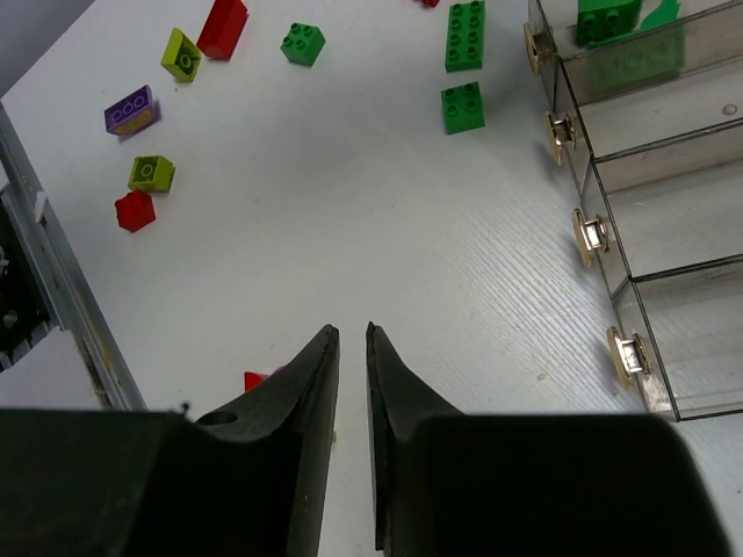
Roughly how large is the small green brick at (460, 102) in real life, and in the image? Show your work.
True size ~ 3.6 cm
Endpoints: (458, 87), (466, 130)
Size in the image = sqrt((466 - 458)**2 + (130 - 87)**2) = 44 px
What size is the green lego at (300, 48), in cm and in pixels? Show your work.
True size ~ 3.9 cm
Endpoints: (293, 62), (312, 26)
Size in the image = sqrt((312 - 293)**2 + (62 - 26)**2) = 41 px
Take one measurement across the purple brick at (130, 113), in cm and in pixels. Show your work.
True size ~ 4.0 cm
Endpoints: (122, 98), (139, 130)
Size in the image = sqrt((139 - 122)**2 + (130 - 98)**2) = 36 px
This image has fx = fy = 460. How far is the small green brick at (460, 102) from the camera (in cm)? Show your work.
Depth = focal length * true size / size in the image = 460 * 3.6 / 44 = 37.6 cm
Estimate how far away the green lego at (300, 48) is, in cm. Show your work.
Depth = focal length * true size / size in the image = 460 * 3.9 / 41 = 43.8 cm
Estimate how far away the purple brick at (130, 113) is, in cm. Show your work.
Depth = focal length * true size / size in the image = 460 * 4.0 / 36 = 51.1 cm
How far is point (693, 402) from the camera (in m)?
0.285
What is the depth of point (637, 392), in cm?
29.5
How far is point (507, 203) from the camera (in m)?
0.357
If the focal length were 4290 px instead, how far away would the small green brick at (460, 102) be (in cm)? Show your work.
Depth = focal length * true size / size in the image = 4290 * 3.6 / 44 = 351.0 cm
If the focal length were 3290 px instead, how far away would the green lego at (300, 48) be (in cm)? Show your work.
Depth = focal length * true size / size in the image = 3290 * 3.9 / 41 = 313.0 cm
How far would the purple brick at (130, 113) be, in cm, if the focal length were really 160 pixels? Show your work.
Depth = focal length * true size / size in the image = 160 * 4.0 / 36 = 17.8 cm
